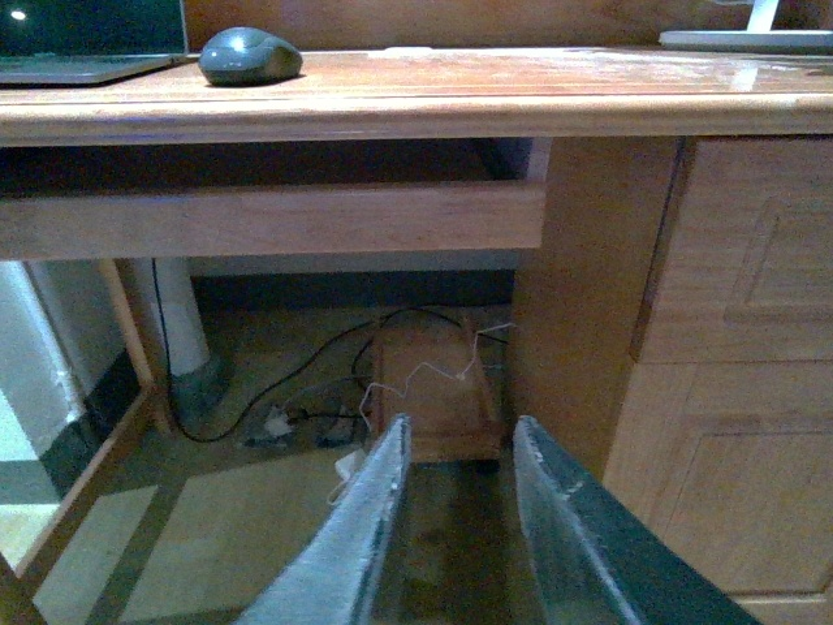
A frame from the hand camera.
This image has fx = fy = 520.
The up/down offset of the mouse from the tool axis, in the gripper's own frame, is 4.5cm up.
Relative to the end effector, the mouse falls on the left.
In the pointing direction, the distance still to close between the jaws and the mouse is 37.1cm.
